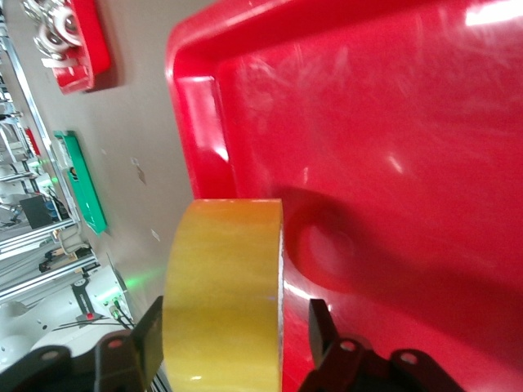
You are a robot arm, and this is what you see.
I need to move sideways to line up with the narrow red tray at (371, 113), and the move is 2.4 in right.
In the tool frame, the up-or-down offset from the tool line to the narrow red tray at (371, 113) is 3.9 in up.
